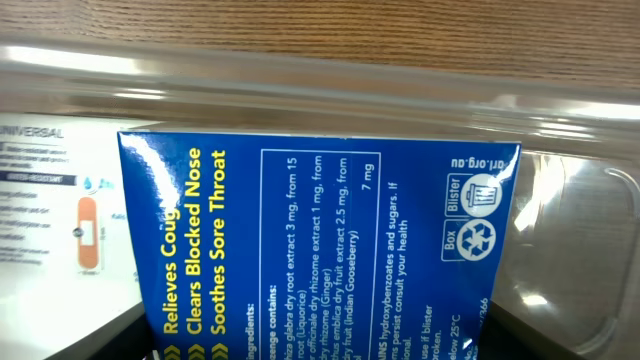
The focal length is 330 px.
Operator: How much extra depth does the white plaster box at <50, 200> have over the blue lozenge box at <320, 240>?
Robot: 3.3 cm
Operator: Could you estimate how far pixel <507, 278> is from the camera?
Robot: 16.6 cm
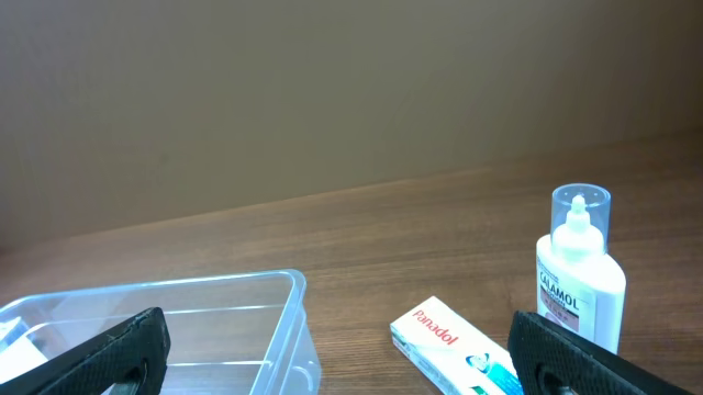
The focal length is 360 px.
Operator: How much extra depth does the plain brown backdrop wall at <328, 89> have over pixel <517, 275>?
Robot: 20.8 cm
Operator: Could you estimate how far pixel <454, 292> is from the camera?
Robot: 35.5 cm
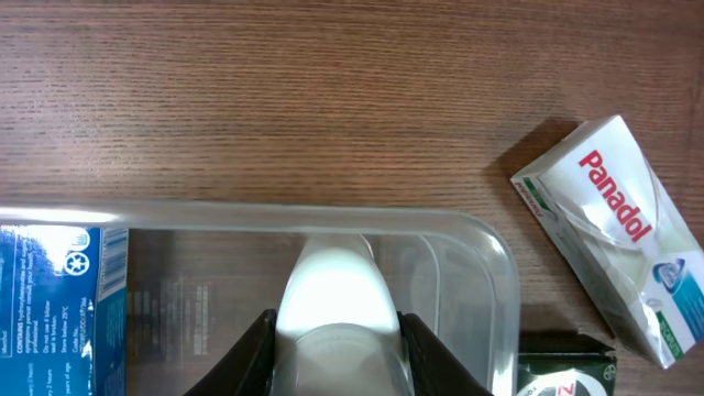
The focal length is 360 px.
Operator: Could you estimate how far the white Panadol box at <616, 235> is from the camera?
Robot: 16.5 cm
